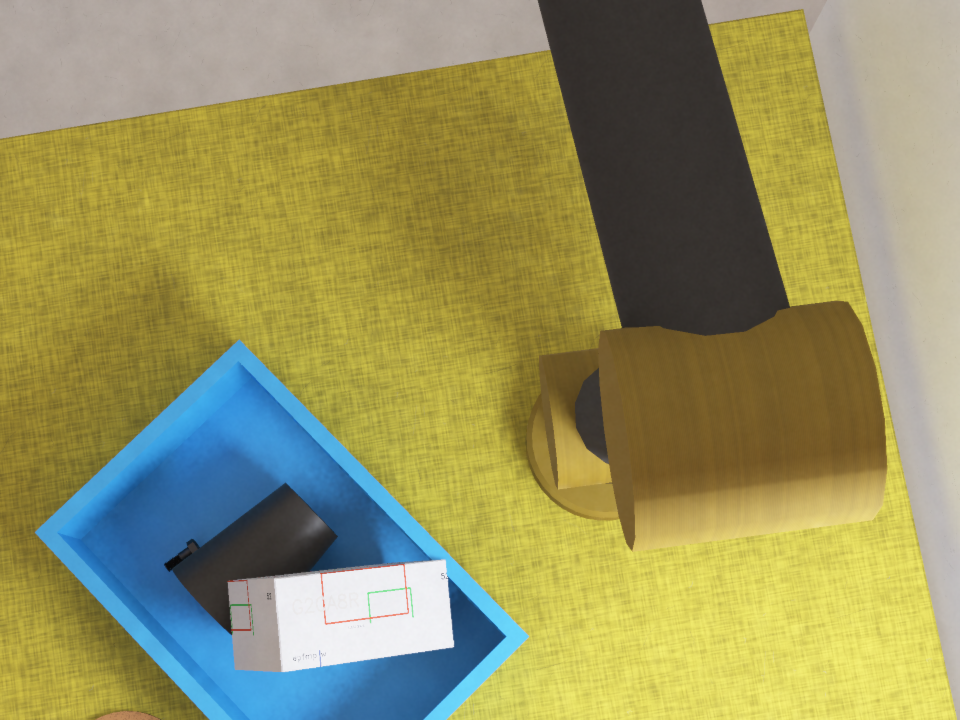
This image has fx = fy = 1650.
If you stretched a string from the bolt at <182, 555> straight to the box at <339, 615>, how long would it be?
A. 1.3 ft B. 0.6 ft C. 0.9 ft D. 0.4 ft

B. 0.6 ft

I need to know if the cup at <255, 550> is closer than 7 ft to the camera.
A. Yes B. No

A. Yes

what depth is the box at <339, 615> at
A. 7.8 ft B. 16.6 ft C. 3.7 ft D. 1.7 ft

C. 3.7 ft

